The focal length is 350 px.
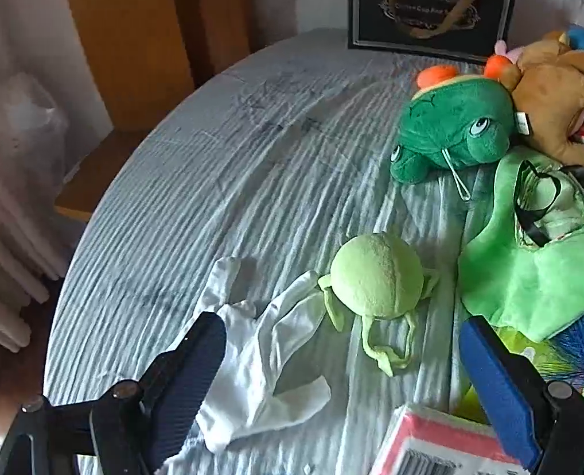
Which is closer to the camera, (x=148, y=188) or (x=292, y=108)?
(x=148, y=188)

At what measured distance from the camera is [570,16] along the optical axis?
1.360ft

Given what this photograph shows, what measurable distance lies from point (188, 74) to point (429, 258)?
59.9cm

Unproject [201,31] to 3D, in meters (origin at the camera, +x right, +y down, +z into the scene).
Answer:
(-0.192, -0.398, 0.596)

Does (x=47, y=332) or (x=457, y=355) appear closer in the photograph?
(x=457, y=355)

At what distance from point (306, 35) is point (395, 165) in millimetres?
438

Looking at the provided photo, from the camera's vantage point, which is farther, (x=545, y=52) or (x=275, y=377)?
(x=545, y=52)

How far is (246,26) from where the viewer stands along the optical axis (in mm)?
587

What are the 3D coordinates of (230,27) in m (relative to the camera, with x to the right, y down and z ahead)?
(-0.129, -0.397, 0.583)

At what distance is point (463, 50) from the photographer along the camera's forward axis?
1.589 feet

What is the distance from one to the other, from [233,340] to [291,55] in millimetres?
495

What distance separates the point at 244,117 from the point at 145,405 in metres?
0.420

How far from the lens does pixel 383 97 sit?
443 millimetres

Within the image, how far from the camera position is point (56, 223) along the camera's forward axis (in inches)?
44.48

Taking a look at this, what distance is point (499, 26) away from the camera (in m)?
0.425

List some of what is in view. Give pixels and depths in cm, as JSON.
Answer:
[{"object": "grey striped cloth", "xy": [254, 191], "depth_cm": 35.7}, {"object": "green frog plush", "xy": [450, 128], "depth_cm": 27.4}, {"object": "black gift box", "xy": [432, 2], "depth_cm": 43.5}, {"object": "light green round plush", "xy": [378, 277], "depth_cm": 23.2}, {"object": "white cloth", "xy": [260, 352], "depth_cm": 23.7}, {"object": "brown bear", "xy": [559, 99], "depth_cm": 22.3}]

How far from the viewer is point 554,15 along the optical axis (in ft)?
1.422

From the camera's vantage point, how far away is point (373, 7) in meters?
0.474
